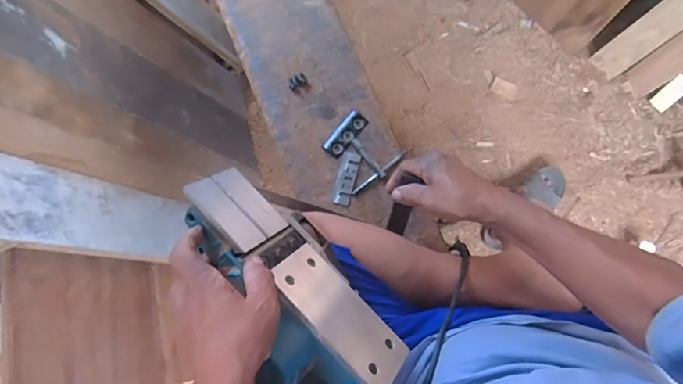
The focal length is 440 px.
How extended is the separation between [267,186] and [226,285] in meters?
0.804

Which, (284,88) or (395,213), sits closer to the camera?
(395,213)

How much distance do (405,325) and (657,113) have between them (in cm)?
121.8

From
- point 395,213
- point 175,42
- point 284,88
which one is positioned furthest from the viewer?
point 175,42

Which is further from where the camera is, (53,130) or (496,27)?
(496,27)

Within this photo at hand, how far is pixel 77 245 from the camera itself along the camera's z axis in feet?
2.021

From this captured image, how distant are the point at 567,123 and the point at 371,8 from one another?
68.8cm

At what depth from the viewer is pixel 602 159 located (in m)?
1.258

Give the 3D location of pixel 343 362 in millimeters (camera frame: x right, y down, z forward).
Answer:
(2, 159, 401)

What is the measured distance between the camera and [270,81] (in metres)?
0.719

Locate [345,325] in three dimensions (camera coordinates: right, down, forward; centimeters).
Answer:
(0.3, 13.2, 42.5)

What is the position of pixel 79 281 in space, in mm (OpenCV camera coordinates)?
(-403, 137, 654)

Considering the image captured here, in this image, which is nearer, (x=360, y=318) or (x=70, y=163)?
(x=360, y=318)

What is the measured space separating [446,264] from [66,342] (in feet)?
1.779

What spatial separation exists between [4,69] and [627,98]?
147.8 cm

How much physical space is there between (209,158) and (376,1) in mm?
794

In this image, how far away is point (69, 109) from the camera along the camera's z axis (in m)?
0.685

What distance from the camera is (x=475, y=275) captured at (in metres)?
0.594

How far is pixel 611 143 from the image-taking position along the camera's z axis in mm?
1272

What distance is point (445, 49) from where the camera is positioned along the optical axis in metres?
1.379

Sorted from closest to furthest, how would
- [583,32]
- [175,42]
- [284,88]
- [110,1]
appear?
[284,88] < [110,1] < [175,42] < [583,32]

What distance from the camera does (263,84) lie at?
72.0cm

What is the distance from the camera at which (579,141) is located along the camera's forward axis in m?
1.279
